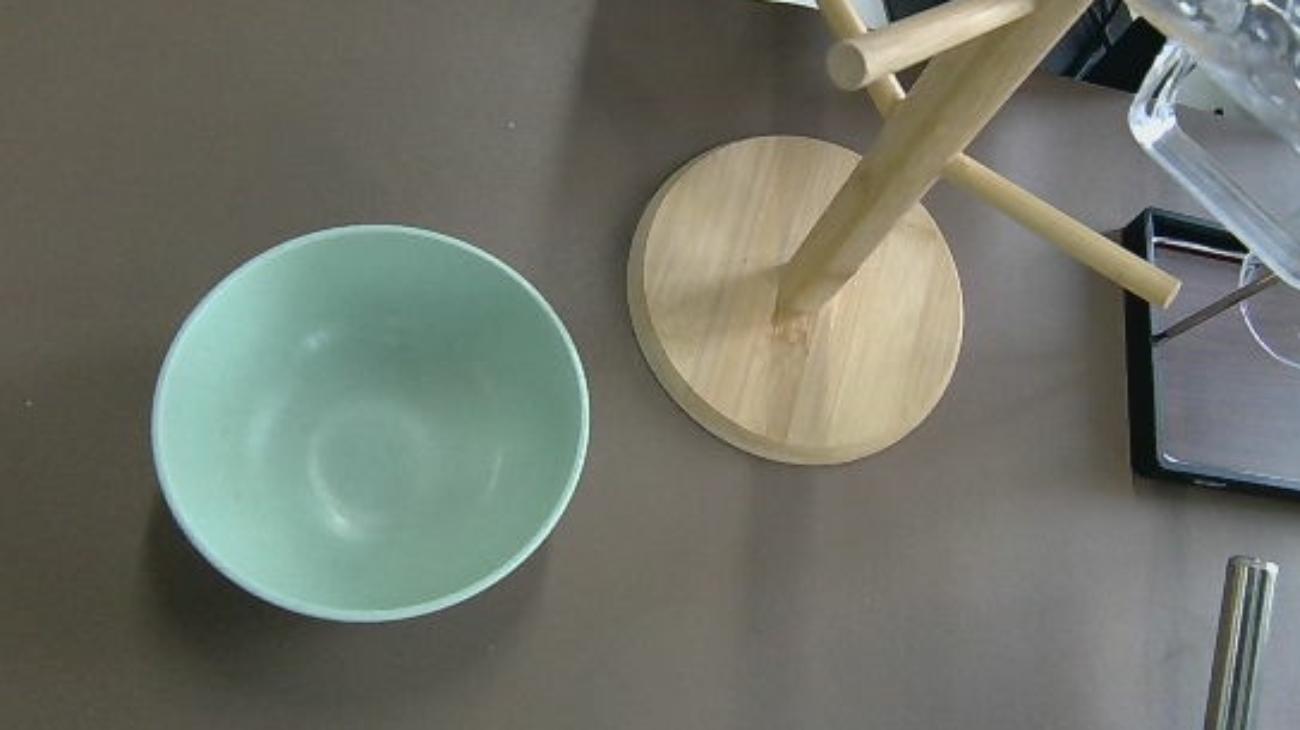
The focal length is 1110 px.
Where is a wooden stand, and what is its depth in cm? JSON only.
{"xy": [796, 300], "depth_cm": 45.5}
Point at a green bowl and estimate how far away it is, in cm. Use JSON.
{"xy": [374, 408], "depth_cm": 40.2}
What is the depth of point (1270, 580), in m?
0.43
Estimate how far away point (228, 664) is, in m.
0.37
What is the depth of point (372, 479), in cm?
39.5
